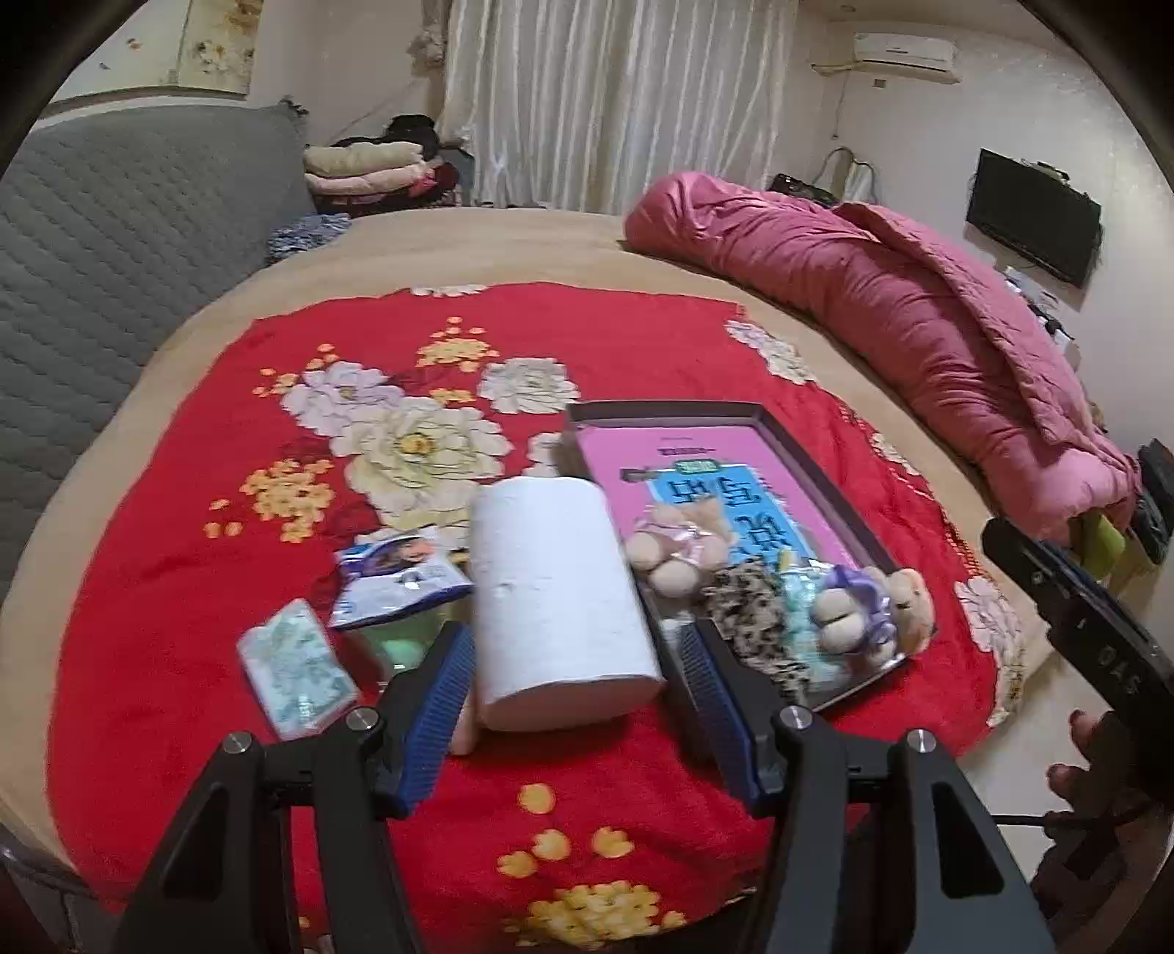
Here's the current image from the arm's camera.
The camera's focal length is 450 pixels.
From the tray @ (617, 442) to the paper roll @ (564, 647): what is the 3D move in camera-relative left/right, up/down and forward/back? [inches] Roughly is fine. Count right and down and forward as positive. Return JSON. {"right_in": -2, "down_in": 5, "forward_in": -8}
Looking at this image, is the paper roll narrow enough for a gripper whose fingers open to 2 inches? Return JSON. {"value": false}
